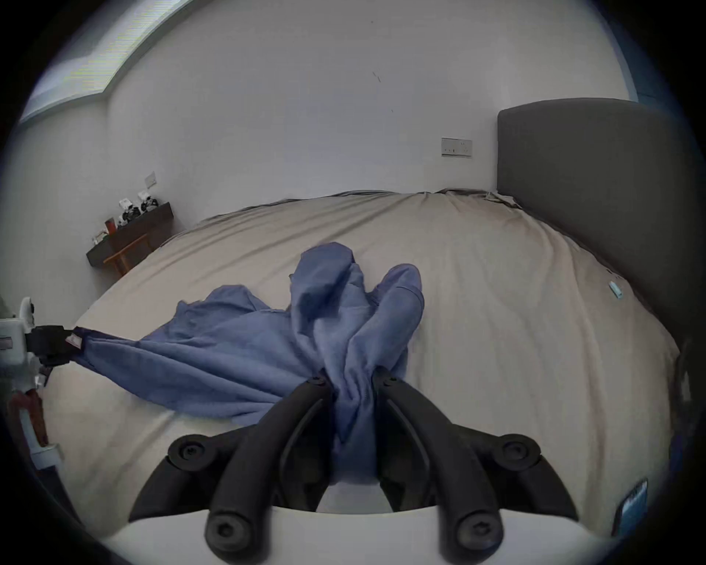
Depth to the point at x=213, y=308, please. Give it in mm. 293
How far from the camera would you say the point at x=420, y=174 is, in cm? 98.6
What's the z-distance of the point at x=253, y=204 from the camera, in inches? 45.6
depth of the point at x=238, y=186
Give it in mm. 1092
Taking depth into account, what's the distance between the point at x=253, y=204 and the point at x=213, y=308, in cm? 108.8
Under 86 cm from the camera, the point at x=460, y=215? yes
